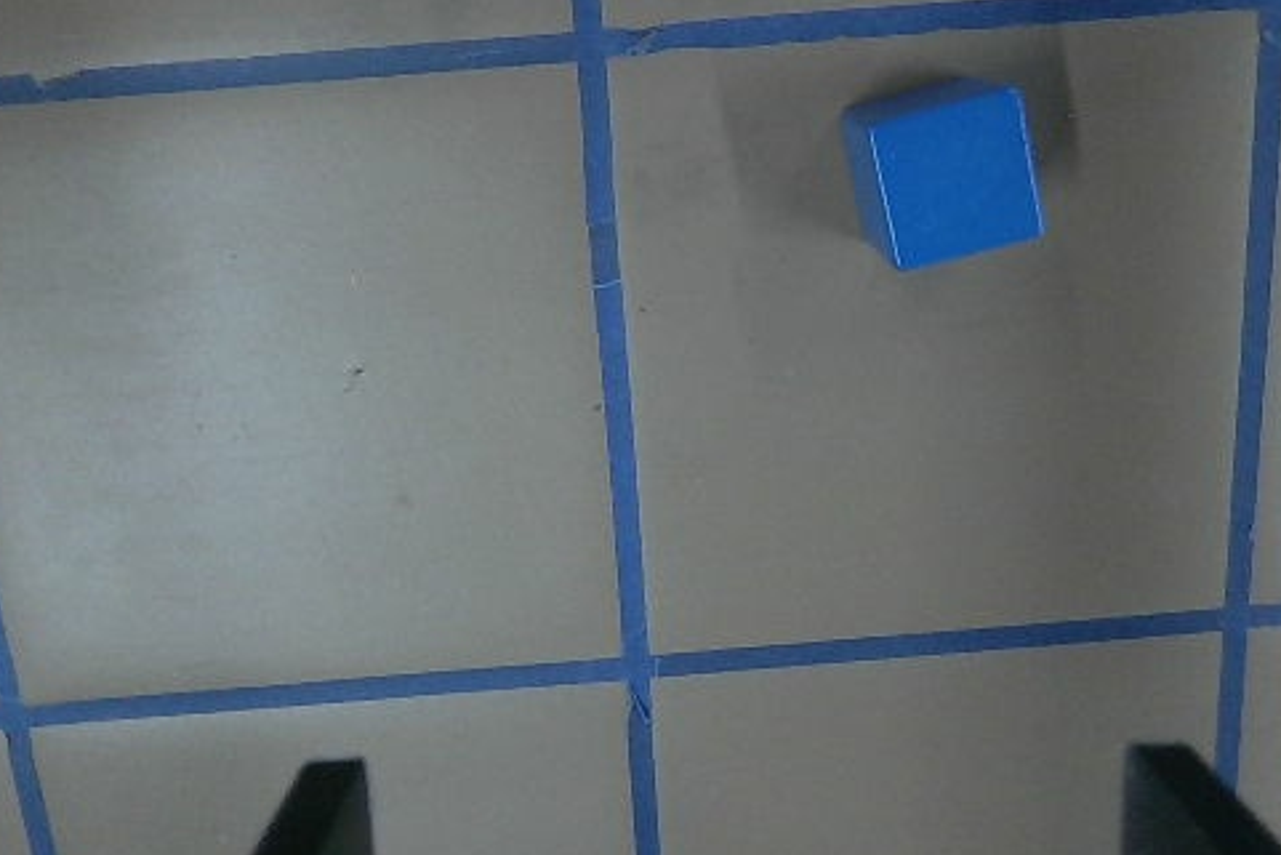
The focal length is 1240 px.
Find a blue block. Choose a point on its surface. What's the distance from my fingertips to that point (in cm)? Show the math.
Where the fingertips would meet: at (738, 779), depth: about 16.0 cm
Blue block: at (941, 153), depth: about 38.9 cm
Forward = object depth - fingertip depth = 38.9 - 16.0 = 22.9 cm
Right of the fingertips: about 8.0 cm
Down from the fingertips: about -11.4 cm
Distance = sqrt(forward^2 + right^2 + down^2) = sqrt(22.9^2 + 8.0^2 + (-11.4)^2) = 26.8 cm
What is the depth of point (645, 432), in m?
0.463
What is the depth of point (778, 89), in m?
0.431
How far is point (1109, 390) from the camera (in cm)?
46.4
